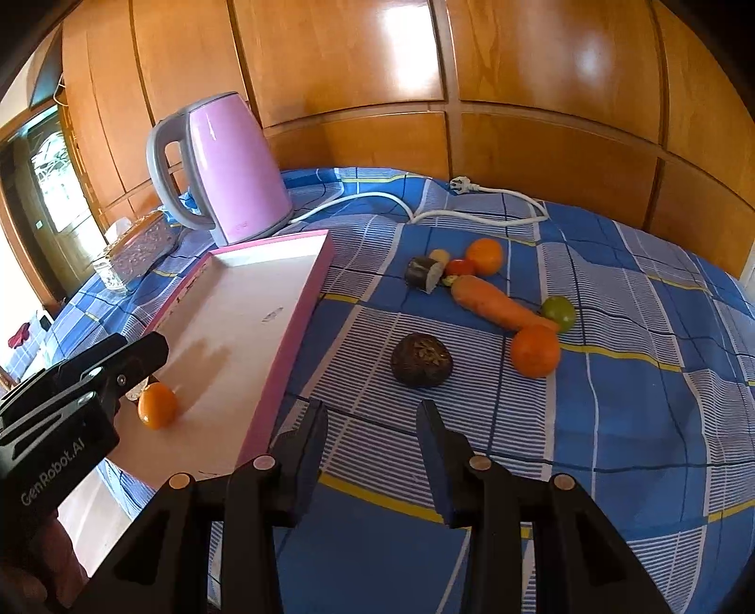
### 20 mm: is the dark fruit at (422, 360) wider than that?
yes

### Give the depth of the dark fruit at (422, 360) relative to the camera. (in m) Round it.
0.19 m

